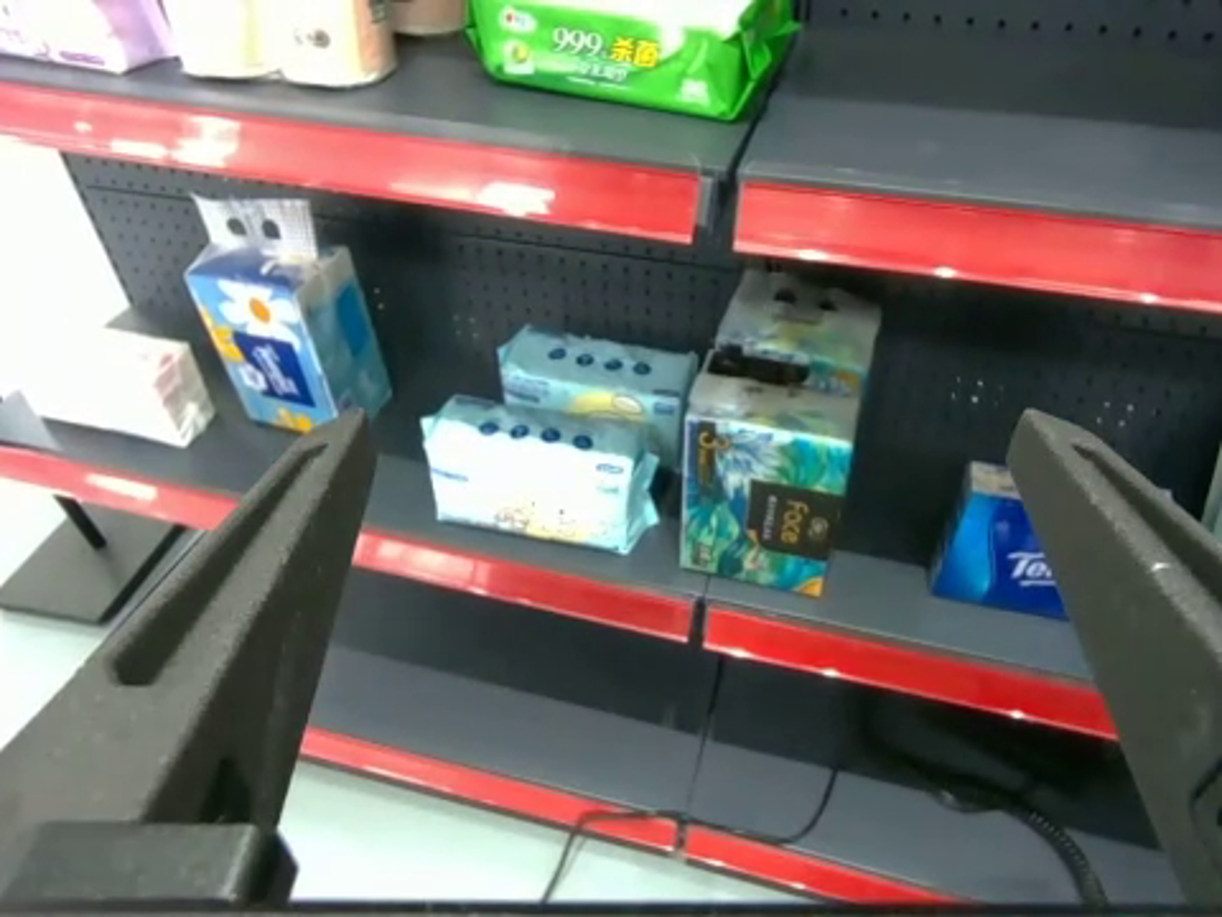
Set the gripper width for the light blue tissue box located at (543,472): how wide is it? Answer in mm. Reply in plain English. The breadth of the light blue tissue box located at (543,472) is about 117 mm.
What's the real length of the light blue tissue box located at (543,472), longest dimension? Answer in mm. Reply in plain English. End to end, the light blue tissue box located at (543,472) spans about 201 mm.
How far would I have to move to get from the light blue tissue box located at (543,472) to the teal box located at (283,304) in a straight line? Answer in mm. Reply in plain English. The distance from the light blue tissue box located at (543,472) to the teal box located at (283,304) is 291 mm.
